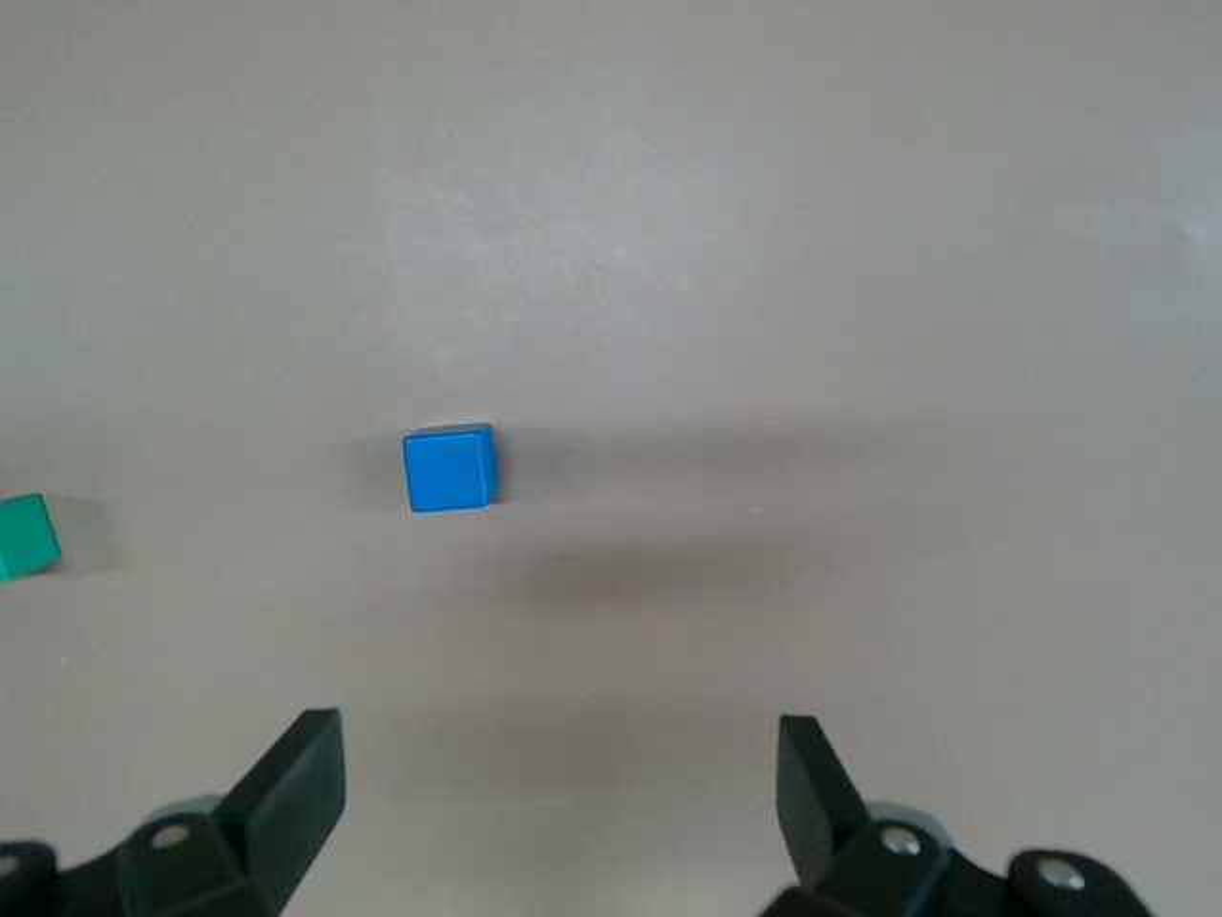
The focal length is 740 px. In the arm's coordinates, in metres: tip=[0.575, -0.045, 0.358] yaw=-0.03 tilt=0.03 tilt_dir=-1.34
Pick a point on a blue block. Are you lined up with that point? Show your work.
Blue block: pixel (447, 459)
Spot straight below the gripper: (590, 470)
Error right in the picture: about -0.091 m
Error up in the picture: about 0.016 m
Picture right, in the arm's axes = (cos(yaw), sin(yaw)) = (cos(-0.03), sin(-0.03)) = (1.000, -0.030)
Picture up, in the arm's axes = (-sin(yaw), cos(yaw)) = (0.030, 1.000)
Move = error right * picture right + error up * picture up = -0.091 * (1.000, -0.030) + 0.016 * (0.030, 1.000) = (-0.091, 0.019) m
New position = tip + move = (0.575, -0.045) + (-0.091, 0.019) = (0.484, -0.026) m
Distance to move = sqrt((-0.091)^2 + 0.019^2) = 0.093 m
Lined up (within 0.02 m)? 0.093 >= 0.02, so no
